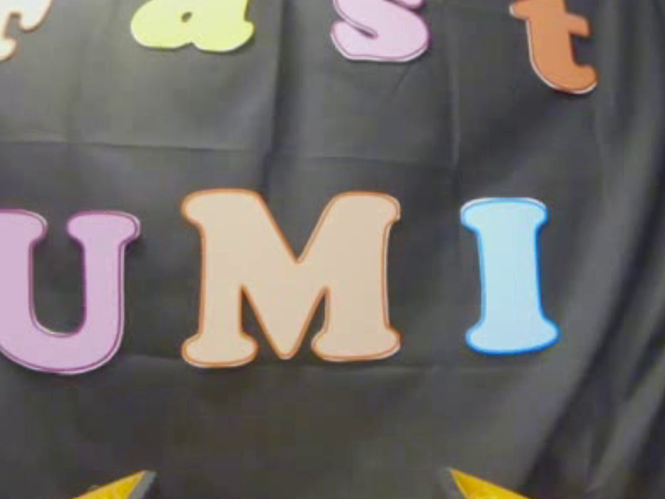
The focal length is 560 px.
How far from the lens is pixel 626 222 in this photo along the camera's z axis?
0.966 meters

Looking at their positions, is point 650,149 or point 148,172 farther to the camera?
point 650,149

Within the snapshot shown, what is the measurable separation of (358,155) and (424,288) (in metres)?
0.280

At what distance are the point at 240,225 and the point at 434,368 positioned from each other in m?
0.416

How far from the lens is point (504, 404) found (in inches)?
35.15

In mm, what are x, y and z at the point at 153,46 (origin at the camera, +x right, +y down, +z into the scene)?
(-322, -427, 921)

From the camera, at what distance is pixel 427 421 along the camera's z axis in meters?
0.874

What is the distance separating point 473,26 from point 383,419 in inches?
34.50

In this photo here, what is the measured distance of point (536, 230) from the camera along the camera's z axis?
0.960m

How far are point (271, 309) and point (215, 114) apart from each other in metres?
0.388

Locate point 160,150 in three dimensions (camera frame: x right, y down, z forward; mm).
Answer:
(-285, -190, 888)

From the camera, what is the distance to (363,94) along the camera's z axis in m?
0.966

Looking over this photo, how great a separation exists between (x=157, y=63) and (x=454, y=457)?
94.0 cm

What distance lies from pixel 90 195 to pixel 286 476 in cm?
61.9

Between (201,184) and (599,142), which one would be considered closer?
(201,184)

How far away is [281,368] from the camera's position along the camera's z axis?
86.0 centimetres

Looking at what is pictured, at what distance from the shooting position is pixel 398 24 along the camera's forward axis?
1.016m

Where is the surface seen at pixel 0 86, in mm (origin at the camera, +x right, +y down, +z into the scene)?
(-609, -352, 860)

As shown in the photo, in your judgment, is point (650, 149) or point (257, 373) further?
point (650, 149)

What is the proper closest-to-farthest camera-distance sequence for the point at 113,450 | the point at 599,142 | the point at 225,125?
the point at 113,450 < the point at 225,125 < the point at 599,142

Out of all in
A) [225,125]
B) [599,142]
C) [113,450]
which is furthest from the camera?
[599,142]

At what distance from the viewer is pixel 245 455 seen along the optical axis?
82.9 cm

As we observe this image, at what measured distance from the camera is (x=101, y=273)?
840 millimetres
